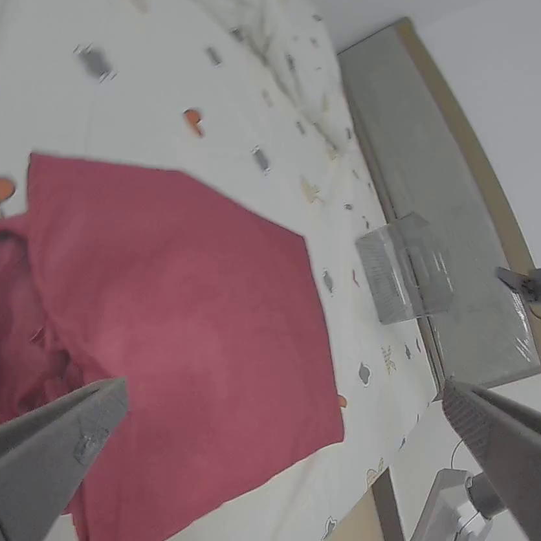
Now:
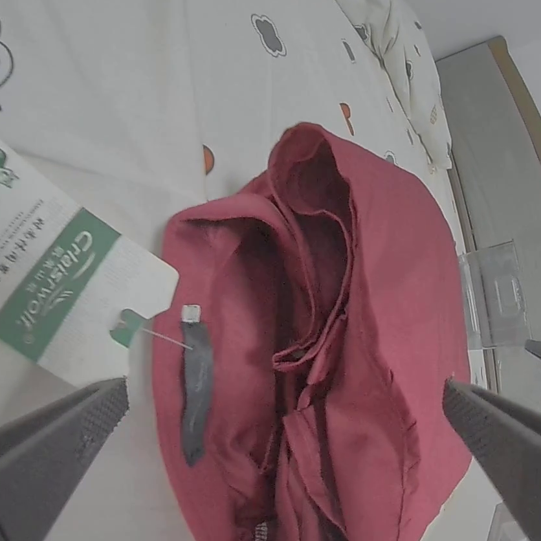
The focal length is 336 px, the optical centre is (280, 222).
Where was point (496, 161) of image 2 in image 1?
[409, 139]
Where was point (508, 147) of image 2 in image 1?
[420, 124]
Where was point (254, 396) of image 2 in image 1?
[37, 368]
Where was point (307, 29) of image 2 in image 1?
[151, 45]
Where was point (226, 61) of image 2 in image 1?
[35, 98]
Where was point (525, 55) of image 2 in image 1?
[433, 33]
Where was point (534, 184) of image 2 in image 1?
[448, 156]
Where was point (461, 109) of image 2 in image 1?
[372, 93]
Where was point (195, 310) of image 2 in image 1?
out of view
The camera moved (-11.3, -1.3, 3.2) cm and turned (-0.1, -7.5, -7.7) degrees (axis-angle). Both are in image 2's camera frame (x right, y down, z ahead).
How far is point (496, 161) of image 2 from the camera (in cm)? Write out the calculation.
In image 1: (409, 139)
Lens distortion: too large to triangulate
Depth ≈ 109.4 cm
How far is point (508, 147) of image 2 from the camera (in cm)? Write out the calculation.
In image 1: (420, 124)
Lens distortion: too large to triangulate
Depth ≈ 107.7 cm
